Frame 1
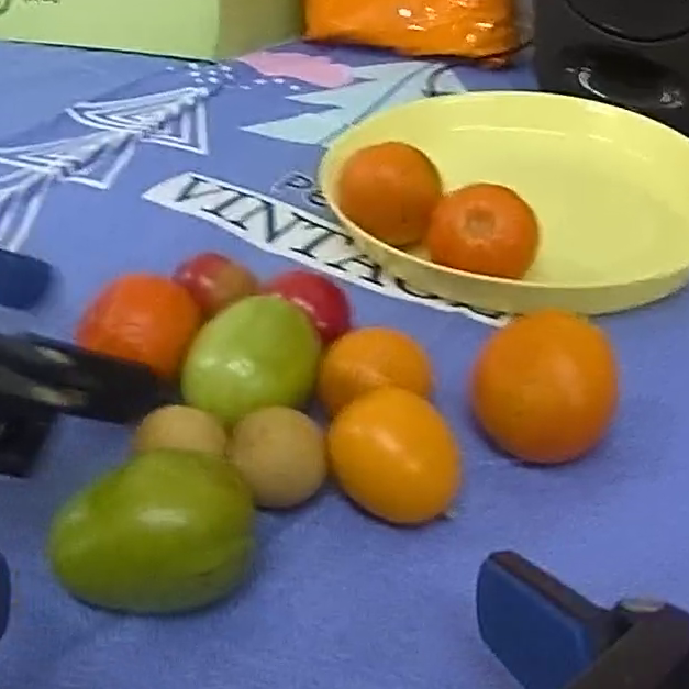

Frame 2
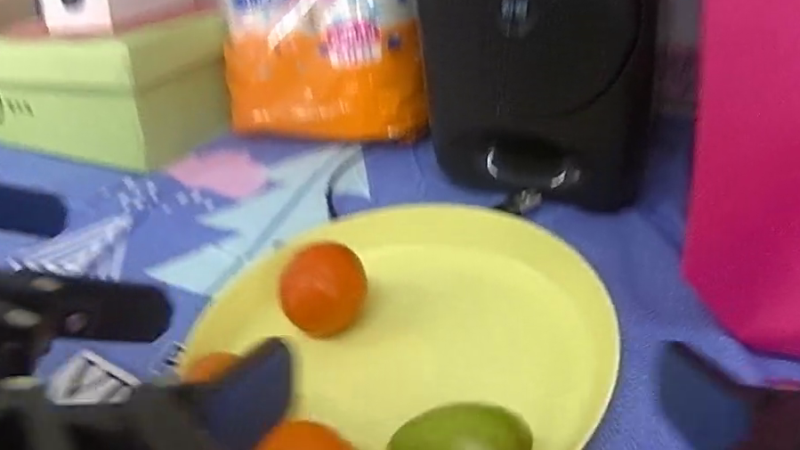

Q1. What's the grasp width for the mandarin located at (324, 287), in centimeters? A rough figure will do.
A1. 4

